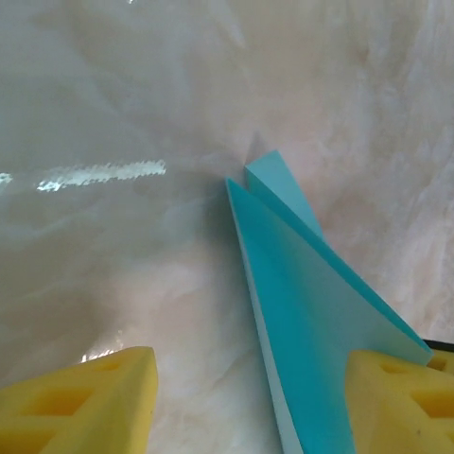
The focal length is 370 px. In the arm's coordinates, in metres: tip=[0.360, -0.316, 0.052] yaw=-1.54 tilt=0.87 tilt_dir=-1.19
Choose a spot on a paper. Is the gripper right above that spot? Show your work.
Paper: at (318, 312)
Where the gripper would land: (168, 325)
Gap right in the image ≈ 0.019 m
Gap up in the image ≈ 0.010 m
Image right, in the arm's axes = (cos(yaw), sin(yaw)) = (cos(-1.54), sin(-1.54)) = (0.031, -1.000)
Image up, in the arm's axes = (-sin(yaw), cos(yaw)) = (1.000, 0.031)
Move = gap right × image right + gap up × image up = 0.019 × (0.031, -1.000) + 0.010 × (1.000, 0.031) = (0.011, -0.019) m
Target = tip + move = (0.360, -0.316) + (0.011, -0.019) = (0.371, -0.335) m
Distance to move = √(0.011² + (-0.019)²) = 0.022 m
Lined up (within 0.02 m)? 0.022 ≥ 0.02, so no
